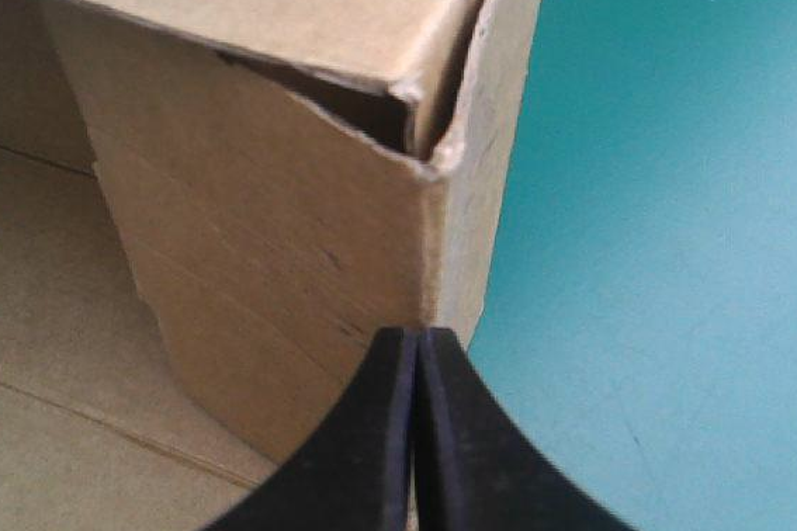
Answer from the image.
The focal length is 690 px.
Q: Poking the smooth teal-green cover at (x=665, y=340) so it moves toward the image's vertical centre line: left or right side? Answer in JSON.
A: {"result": "right"}
Q: Nudging the smooth teal-green cover at (x=665, y=340) so it sits nearer the image's vertical centre line means moving it which way, left or right? Answer in JSON.
A: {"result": "left"}
